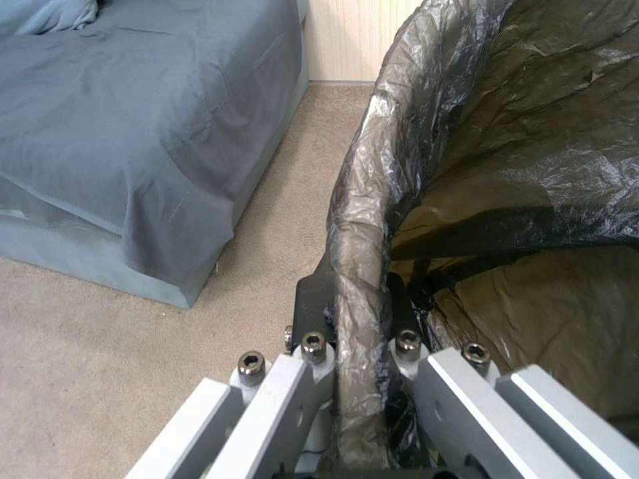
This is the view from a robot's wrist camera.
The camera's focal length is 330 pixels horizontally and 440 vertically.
### What depth does the camera see the surface at (166,412) at? Answer in millimeters. Just the number.
583

### How far off is the surface at (236,221) from whoever took this picture? Answer in millimeters. Just the number.
762

### depth from camera for the surface at (330,22)
Answer in millimeters. Just the number.
1013

### If I'm looking through this camera, how far away is the surface at (235,239)? Answer in millimeters. Just the number.
797

### Which has the lower depth value, the surface at (94,158) or the surface at (104,291)?
surface at (94,158)

### How distant is the surface at (104,291) from the surface at (235,239)? Answer in millimeters. Just the number.
311

### Estimate the camera's range to the surface at (32,62). Answer in millimeters. Just the number.
743

